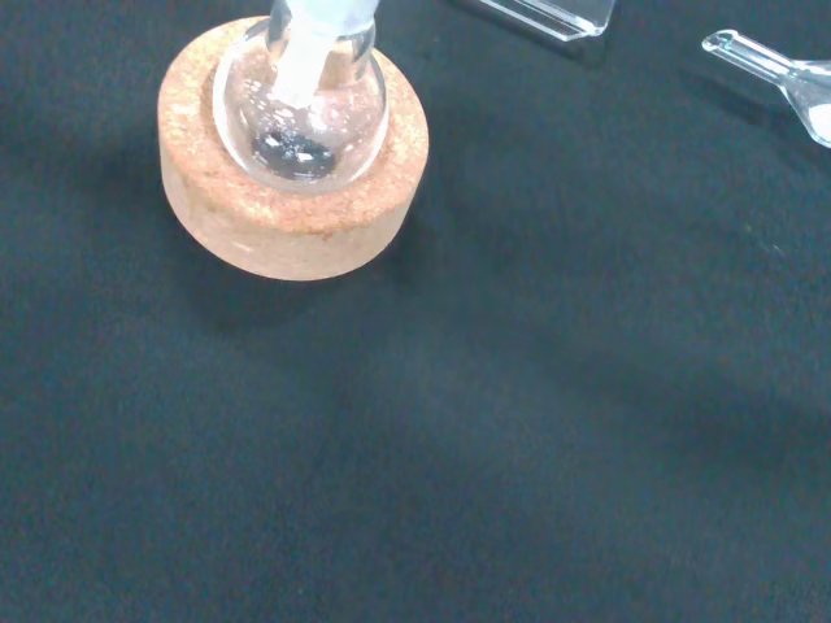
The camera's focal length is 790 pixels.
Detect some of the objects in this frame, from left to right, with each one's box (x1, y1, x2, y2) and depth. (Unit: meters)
cork ring stand: [158, 17, 428, 280]; 0.217 m
round glass flask: [213, 0, 388, 193]; 0.214 m
glass funnel: [702, 30, 831, 148]; 0.329 m

